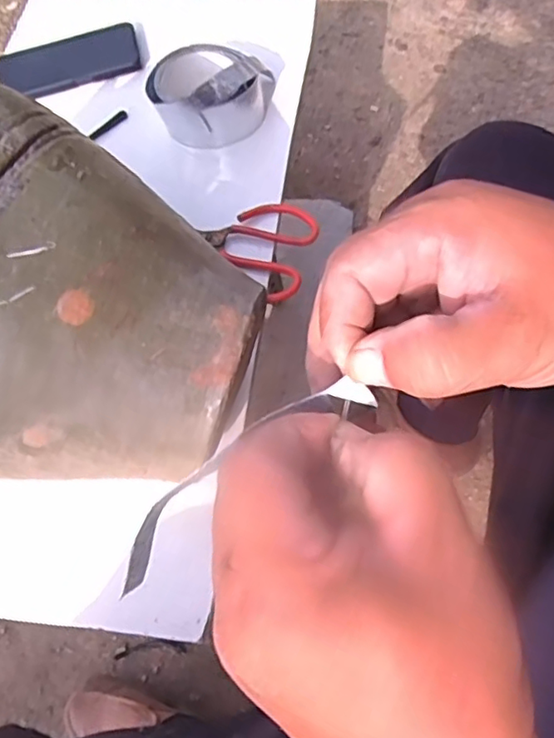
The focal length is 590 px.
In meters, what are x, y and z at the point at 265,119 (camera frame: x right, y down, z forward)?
(-0.011, -0.268, 0.636)

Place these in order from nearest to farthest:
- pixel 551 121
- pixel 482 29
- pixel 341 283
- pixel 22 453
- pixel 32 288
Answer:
pixel 341 283 → pixel 32 288 → pixel 22 453 → pixel 551 121 → pixel 482 29

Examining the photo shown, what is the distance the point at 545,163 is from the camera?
450 mm

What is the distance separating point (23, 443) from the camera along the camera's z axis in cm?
33.7

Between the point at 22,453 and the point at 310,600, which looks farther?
the point at 22,453

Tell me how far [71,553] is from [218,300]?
0.238m

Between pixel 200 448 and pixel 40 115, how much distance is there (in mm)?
225

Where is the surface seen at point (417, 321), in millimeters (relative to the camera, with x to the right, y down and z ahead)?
(45, -15, 185)

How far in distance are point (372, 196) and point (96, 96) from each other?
50.3 cm

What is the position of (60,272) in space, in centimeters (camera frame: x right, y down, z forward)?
(-11.3, -5.1, 31.7)

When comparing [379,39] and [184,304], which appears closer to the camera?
[184,304]

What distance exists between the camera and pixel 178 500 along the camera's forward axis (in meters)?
0.464

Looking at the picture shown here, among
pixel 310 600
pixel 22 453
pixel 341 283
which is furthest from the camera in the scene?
pixel 22 453

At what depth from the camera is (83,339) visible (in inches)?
12.59

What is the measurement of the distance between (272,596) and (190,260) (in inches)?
10.04

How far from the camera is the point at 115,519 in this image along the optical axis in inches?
18.24

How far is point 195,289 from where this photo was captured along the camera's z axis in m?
0.357

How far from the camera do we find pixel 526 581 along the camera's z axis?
1.143ft

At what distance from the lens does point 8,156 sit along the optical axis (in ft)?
1.100

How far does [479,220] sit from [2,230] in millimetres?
243

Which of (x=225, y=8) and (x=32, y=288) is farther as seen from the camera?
(x=225, y=8)

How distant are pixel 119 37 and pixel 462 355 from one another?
0.688m

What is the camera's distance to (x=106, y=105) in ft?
2.235
